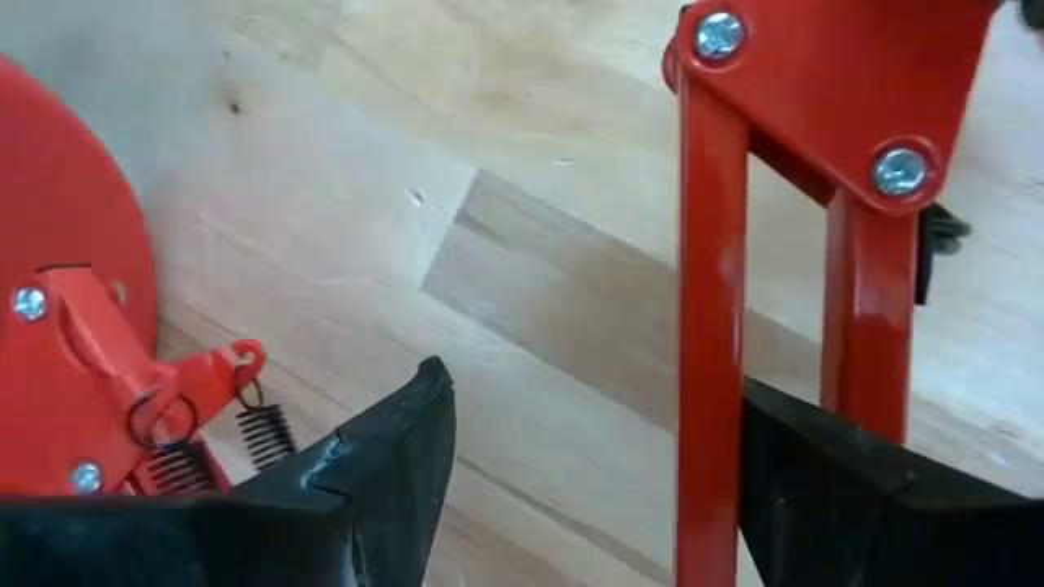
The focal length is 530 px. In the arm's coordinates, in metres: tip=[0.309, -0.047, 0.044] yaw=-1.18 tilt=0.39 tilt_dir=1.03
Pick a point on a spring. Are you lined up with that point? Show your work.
Spring: at (263, 421)
Spot straight below the gripper: (609, 350)
Offset right in the image ≈ -0.122 m
Offset up in the image ≈ -0.030 m
Image right, in the arm's axes = (cos(yaw), sin(yaw)) = (cos(-1.18), sin(-1.18)) = (0.381, -0.925)
Image up, in the arm's axes = (-sin(yaw), cos(yaw)) = (0.925, 0.381)
Move = offset right × image right + offset up × image up = -0.122 × (0.381, -0.925) + (-0.030) × (0.925, 0.381) = (-0.074, 0.101) m
Target = tip + move = (0.309, -0.047) + (-0.074, 0.101) = (0.235, 0.054) m
Length of the move = √((-0.074)² + 0.101²) = 0.125 m
Lined up (within 0.02 m)? 0.125 ≥ 0.02, so no
